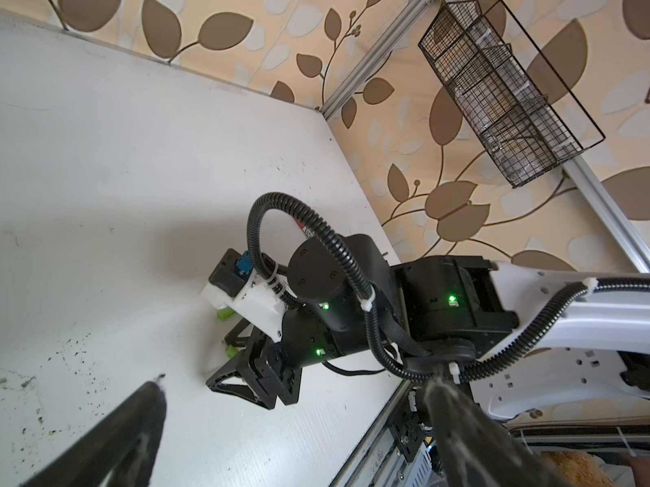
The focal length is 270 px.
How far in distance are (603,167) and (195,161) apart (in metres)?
0.79

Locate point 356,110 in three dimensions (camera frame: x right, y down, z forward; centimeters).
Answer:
(9.6, -40.3, 89.2)

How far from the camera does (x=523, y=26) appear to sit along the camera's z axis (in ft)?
2.06

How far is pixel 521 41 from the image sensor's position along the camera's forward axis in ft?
2.07

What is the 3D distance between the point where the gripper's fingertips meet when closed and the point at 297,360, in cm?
18.6

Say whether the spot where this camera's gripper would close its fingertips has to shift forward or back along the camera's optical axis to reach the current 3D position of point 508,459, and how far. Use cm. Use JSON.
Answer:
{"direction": "back", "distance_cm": 2.8}

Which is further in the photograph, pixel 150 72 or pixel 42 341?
pixel 150 72

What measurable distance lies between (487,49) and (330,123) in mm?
465

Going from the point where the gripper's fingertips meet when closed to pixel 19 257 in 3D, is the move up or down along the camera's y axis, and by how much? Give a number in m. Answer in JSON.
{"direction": "up", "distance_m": 0.038}

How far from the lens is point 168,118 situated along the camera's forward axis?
0.44m

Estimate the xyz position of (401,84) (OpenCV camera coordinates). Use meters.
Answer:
(0.215, -0.425, 0.801)

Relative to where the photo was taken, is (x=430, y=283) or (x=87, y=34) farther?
(x=87, y=34)

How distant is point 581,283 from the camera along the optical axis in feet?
0.71

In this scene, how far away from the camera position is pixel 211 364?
0.32 meters

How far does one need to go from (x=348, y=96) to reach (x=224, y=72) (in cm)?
42.5

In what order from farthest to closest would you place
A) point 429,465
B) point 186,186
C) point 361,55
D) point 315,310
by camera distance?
point 361,55 → point 429,465 → point 186,186 → point 315,310

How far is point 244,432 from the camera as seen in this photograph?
1.043 feet

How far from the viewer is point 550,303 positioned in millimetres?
211

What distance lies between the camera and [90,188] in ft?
1.00

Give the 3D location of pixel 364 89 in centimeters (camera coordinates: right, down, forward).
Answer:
(12.0, -45.2, 86.8)

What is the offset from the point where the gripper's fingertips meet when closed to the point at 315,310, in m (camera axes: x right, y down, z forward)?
(0.002, -0.003, 0.113)

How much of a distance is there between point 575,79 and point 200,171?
754mm

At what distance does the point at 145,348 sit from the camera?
28.0cm

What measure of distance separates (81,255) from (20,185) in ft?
0.30

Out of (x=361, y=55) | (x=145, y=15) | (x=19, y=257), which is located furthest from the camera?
(x=361, y=55)

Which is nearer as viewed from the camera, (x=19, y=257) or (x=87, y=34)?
(x=19, y=257)

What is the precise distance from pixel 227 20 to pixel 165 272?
483mm
